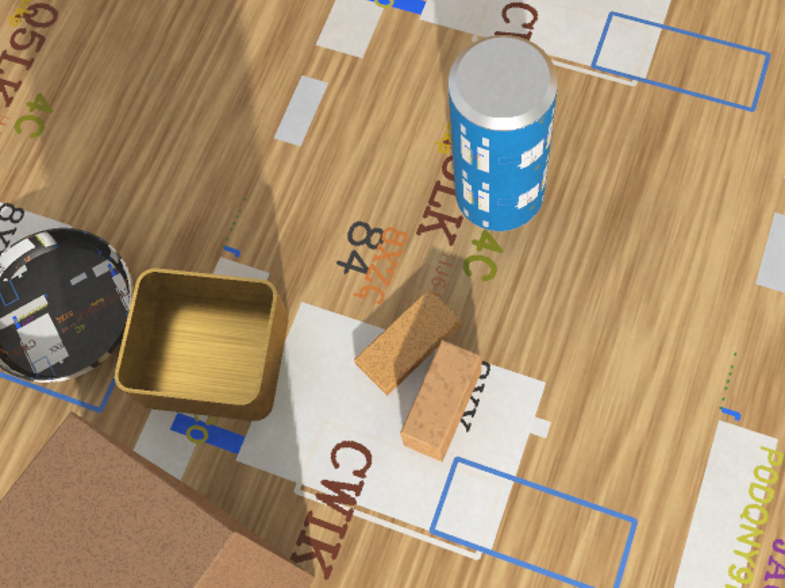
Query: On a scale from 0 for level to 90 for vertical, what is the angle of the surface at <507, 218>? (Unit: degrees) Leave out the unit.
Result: 90
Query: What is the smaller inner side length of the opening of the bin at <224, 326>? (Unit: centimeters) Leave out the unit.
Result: 7
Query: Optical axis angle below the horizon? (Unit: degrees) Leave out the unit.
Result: 70
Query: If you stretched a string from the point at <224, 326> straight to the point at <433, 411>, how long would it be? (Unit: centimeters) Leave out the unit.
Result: 14
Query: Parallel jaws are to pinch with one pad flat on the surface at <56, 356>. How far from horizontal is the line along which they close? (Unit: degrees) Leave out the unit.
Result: 90
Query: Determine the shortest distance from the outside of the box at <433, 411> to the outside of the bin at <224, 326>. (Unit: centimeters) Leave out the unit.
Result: 8
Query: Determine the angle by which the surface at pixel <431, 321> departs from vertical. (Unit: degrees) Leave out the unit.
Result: 90
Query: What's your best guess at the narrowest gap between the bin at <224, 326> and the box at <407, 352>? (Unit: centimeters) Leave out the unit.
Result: 4
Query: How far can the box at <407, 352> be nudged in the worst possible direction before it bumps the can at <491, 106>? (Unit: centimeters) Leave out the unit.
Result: 5
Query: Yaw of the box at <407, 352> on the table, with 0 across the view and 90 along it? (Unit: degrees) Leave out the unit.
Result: 44
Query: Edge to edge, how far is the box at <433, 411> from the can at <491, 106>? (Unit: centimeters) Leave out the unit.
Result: 8
